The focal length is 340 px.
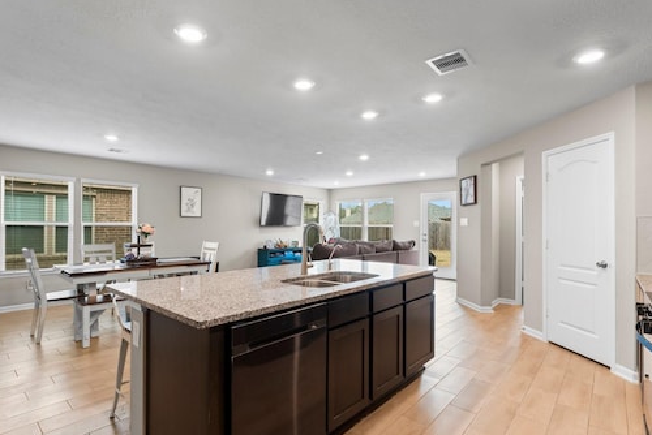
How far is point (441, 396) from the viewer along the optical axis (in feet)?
8.53

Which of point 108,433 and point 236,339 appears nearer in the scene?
point 236,339

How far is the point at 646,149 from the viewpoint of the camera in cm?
295

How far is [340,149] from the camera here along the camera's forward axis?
16.8ft

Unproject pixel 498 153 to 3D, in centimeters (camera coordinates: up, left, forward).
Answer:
(86, -229, 480)

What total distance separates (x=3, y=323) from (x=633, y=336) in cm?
665

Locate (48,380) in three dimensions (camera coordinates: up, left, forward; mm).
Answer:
(-1314, 2230, 2580)

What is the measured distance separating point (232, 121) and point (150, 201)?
3.45 metres

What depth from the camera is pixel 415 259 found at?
7.75 m

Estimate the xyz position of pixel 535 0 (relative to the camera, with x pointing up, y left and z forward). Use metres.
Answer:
(1.08, -1.03, 1.81)

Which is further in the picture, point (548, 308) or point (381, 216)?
point (381, 216)

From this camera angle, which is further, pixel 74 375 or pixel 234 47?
pixel 74 375

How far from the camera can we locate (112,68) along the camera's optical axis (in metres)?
2.40

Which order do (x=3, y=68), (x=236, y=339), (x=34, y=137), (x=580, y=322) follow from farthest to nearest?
(x=34, y=137) > (x=580, y=322) > (x=3, y=68) > (x=236, y=339)

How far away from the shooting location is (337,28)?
2.00 meters

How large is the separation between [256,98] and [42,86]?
1.73m

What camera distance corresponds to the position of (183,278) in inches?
92.3

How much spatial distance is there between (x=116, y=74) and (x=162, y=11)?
1.01 meters

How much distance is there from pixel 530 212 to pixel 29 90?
5.09 m

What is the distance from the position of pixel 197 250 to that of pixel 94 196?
7.27ft

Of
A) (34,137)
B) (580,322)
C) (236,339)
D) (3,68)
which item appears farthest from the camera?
(34,137)

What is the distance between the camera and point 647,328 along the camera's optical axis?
1.82m

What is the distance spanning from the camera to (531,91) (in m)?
3.05
